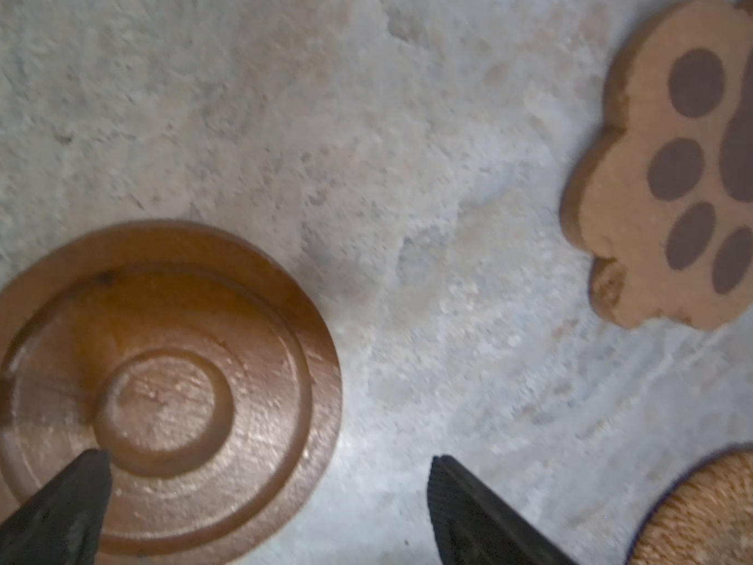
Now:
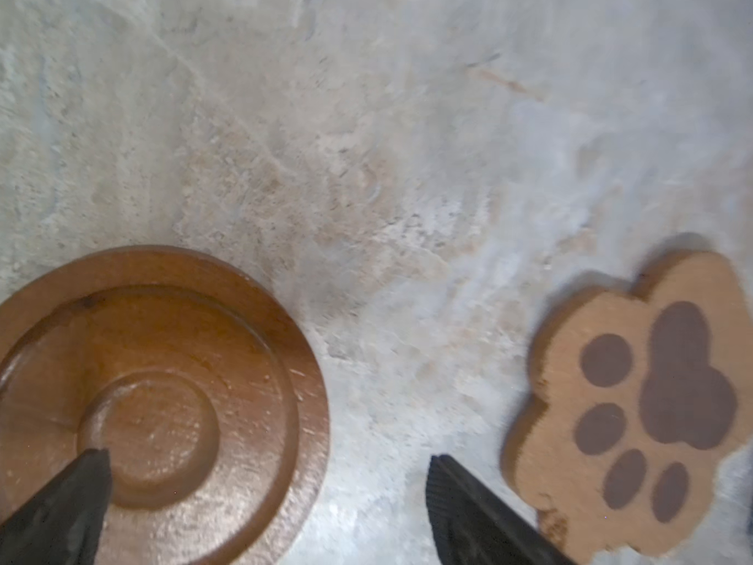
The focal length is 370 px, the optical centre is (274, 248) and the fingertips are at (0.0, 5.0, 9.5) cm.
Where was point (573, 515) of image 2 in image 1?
[632, 268]
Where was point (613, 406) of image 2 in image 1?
[693, 144]
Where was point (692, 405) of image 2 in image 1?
out of view
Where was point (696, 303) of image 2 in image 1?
out of view
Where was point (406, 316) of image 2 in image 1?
out of view
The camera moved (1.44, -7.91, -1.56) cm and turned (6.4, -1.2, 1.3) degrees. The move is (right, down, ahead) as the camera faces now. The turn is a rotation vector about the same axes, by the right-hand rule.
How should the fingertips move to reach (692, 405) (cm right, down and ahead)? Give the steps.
Match in image 1: out of view, so can't triangulate
Estimated depth: about 14.8 cm
Right of the camera: about 16.8 cm
Down from the camera: about 5.8 cm
From the fingertips = (right, down, depth) - fingertips = (16.8, 5.8, 14.8) - (0.0, 5.0, 9.5) = (16.8, 0.8, 5.3) cm
Would closing now pinch that exact spot? no
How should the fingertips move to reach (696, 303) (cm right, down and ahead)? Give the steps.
Match in image 1: out of view, so can't triangulate
Estimated depth: about 14.1 cm
Right of the camera: about 16.1 cm
Down from the camera: about 1.9 cm
From the fingertips = (right, down, depth) - fingertips = (16.1, 1.9, 14.1) - (0.0, 5.0, 9.5) = (16.1, -3.1, 4.6) cm
Would closing now pinch that exact spot? no
